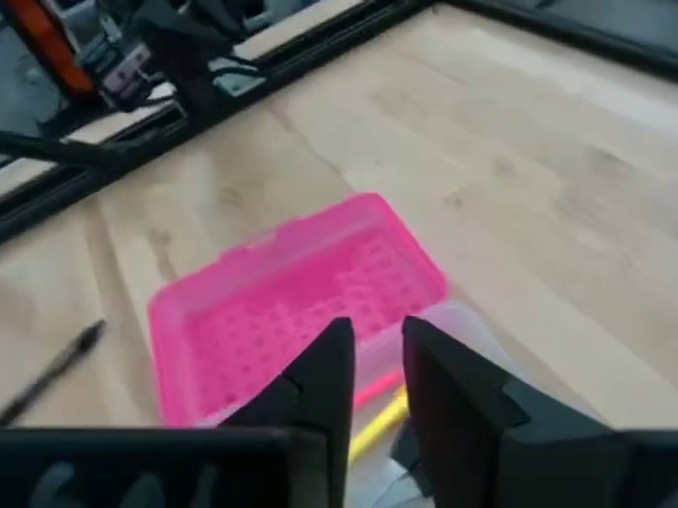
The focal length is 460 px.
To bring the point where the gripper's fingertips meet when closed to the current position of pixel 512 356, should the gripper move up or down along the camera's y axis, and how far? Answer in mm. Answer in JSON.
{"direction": "down", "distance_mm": 49}

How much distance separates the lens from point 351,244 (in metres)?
0.394

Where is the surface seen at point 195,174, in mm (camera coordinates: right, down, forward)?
(-164, -91, 522)

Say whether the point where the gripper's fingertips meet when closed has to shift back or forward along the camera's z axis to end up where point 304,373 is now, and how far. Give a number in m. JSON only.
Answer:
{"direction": "back", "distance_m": 0.035}

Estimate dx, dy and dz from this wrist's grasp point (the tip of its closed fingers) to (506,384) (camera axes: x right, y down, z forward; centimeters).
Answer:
(1.7, 0.1, -3.8)

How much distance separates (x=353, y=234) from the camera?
393 mm

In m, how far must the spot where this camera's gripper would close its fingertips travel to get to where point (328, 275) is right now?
0.271

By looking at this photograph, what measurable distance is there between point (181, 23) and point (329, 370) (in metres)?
0.342

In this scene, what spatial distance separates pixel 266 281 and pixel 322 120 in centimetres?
23.2

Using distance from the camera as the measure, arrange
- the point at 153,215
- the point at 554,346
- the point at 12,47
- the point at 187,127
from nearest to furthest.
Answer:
the point at 554,346 < the point at 153,215 < the point at 187,127 < the point at 12,47

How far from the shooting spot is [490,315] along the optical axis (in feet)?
1.082

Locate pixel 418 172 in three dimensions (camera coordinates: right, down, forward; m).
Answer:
(0.076, -0.078, 0.440)

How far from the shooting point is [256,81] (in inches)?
23.21

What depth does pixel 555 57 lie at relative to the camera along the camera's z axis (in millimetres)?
506

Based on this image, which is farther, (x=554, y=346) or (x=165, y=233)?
(x=165, y=233)

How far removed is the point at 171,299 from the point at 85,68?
19.2 centimetres

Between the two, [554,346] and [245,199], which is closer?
[554,346]

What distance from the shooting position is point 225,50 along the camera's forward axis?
0.361m

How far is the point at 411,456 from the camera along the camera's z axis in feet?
0.877

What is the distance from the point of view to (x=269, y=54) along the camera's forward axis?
2.082 feet

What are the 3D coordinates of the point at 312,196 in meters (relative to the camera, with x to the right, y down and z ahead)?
(-0.026, -0.056, 0.452)

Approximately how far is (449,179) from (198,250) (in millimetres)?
247

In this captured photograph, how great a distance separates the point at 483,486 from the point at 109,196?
0.562m

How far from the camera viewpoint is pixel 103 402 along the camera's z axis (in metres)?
0.355

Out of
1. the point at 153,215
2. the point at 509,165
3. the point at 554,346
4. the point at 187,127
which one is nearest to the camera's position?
the point at 554,346

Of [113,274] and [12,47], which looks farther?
[12,47]

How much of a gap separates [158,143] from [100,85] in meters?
0.210
